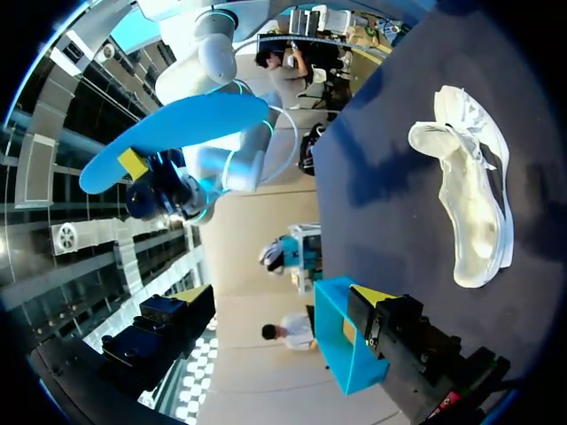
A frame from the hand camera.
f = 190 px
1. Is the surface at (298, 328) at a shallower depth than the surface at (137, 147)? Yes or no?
No.
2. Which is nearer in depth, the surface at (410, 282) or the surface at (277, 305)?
The surface at (410, 282).
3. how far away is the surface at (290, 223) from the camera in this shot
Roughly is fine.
8 feet.
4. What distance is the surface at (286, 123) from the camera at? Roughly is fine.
7 feet.
